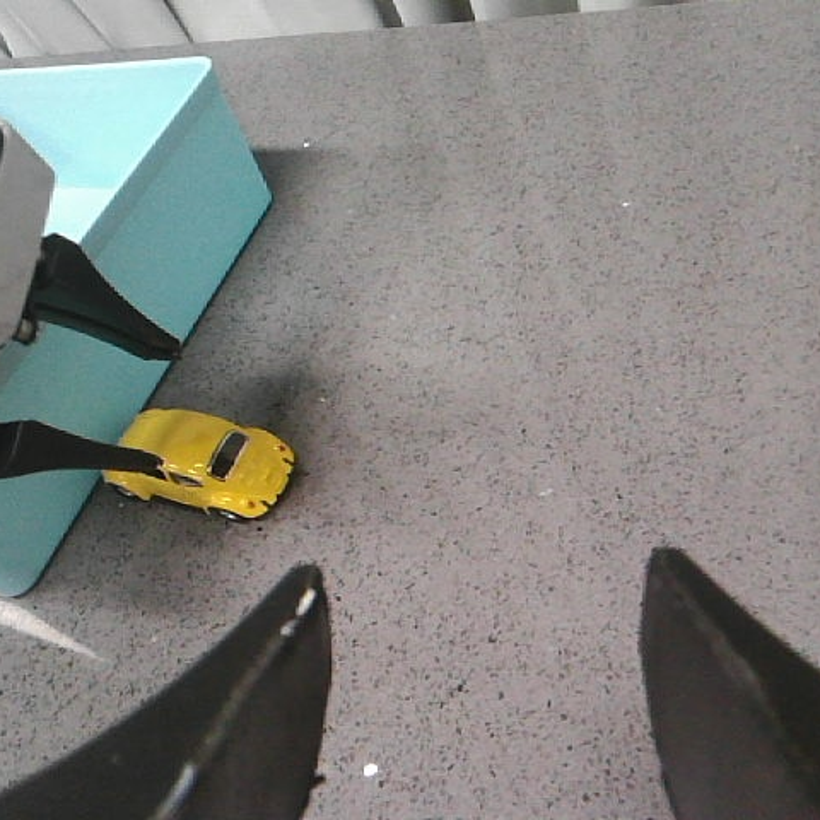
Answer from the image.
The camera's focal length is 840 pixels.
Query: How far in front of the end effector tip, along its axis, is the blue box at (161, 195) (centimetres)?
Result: 38.2
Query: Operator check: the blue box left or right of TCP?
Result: left
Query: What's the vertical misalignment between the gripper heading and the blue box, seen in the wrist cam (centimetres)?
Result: 0.7 up
